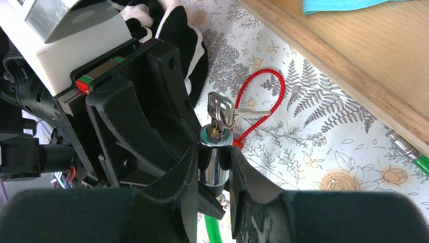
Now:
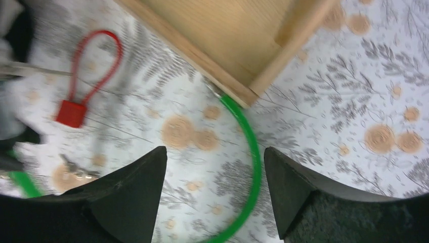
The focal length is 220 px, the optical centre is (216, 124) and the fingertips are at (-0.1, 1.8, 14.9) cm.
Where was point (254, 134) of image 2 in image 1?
out of view
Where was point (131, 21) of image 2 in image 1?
[298, 60]
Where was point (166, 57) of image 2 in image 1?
[336, 100]
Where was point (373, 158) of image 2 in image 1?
out of view
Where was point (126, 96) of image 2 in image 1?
[282, 138]
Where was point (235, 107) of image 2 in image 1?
out of view
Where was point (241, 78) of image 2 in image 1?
out of view
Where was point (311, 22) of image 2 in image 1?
out of view
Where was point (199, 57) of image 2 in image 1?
[398, 110]
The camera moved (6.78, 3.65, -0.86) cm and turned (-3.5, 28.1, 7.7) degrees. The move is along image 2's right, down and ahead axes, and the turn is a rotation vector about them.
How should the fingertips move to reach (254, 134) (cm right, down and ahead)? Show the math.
Same point in image 1: out of view, so can't triangulate
Depth by eye ≈ 30.2 cm
Right of the camera = (x − centre x) × depth ÷ focal length = (254 − 216) × 30.2 ÷ 220 = 5.2 cm
Down from the camera = (y − centre y) × depth ÷ focal length = (134 − 124) × 30.2 ÷ 220 = 1.4 cm
Offset = (right, down, depth) − fingertips = (5.2, 1.4, 30.2) − (-0.1, 1.8, 14.9) = (5.3, -0.4, 15.3) cm
If I closed now, would that point be between the fingertips? no
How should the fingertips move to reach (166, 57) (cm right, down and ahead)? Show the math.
Same point in image 1: (336, 100)
Lens distortion: small
Corrected for the turn = (336, 100) rotated by (3.5, -28.1, -7.7) degrees = (214, 82)
Shift in x = 214 − 166 = 48 px
Pixels from centre = 214 − 216 = -2 px
Depth = (focal length × move right − pixels from centre × move ahead) ÷ shift = (220 × 6.78 − (-2) × (-0.86)) ÷ 48 = (1491.6 − 1.72) ÷ 48 = 1489.88 ÷ 48 = 31.0 cm
Right of the camera = (x − centre x) × depth ÷ focal length = (166 − 216) × 31.0 ÷ 220 = -7.0 cm
Down from the camera = (y − centre y) × depth ÷ focal length = (57 − 124) × 31.0 ÷ 220 = -9.4 cm
Offset = (right, down, depth) − fingertips = (-7.0, -9.4, 31.0) − (-0.1, 1.8, 14.9) = (-6.9, -11.2, 16.1) cm
If I closed now, would that point be between the fingertips? no
